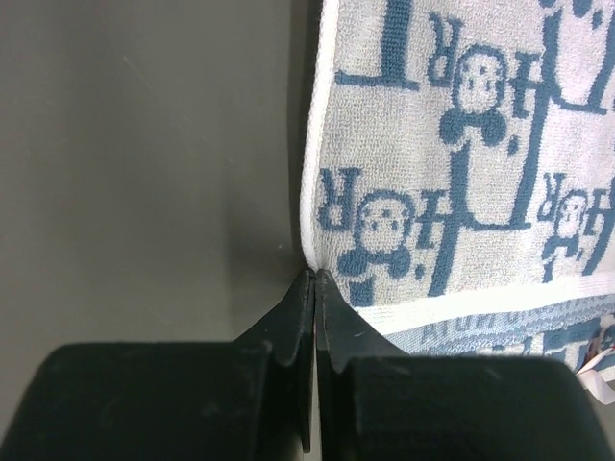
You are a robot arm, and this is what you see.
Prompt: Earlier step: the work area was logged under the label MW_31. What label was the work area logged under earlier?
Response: The work area was logged under the label MW_31.

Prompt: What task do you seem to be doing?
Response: Handling or folding a cloth

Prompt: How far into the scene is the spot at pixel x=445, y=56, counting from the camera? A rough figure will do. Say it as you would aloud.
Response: fourteen centimetres

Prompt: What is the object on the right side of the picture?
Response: It is a white and blue patterned cloth that looks like a towel.

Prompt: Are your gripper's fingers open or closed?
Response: Closed or nearly closed

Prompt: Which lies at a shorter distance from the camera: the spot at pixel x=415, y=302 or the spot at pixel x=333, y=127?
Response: the spot at pixel x=333, y=127

